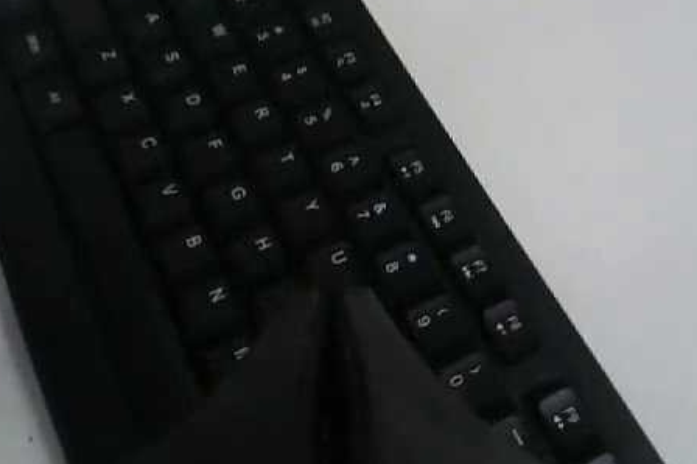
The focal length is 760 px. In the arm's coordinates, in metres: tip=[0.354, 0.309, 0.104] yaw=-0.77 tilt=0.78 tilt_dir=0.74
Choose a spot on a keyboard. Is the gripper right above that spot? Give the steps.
Keyboard: at (133, 119)
Going straight down, the gripper lands at: (288, 445)
Offset right in the picture ≈ -0.055 m
Offset up in the picture ≈ 0.098 m
Picture right, in the arm's axes = (cos(yaw), sin(yaw)) = (cos(-0.77), sin(-0.77)) = (0.718, -0.696)
Picture up, in the arm's axes = (-sin(yaw), cos(yaw)) = (0.696, 0.718)
Move = offset right × picture right + offset up × picture up = -0.055 × (0.718, -0.696) + 0.098 × (0.696, 0.718) = (0.029, 0.109) m
Target = tip + move = (0.354, 0.309) + (0.029, 0.109) = (0.383, 0.418) m
Length of the move = √(0.029² + 0.109²) = 0.113 m
Lined up (within 0.02 m)? 0.113 ≥ 0.02, so no
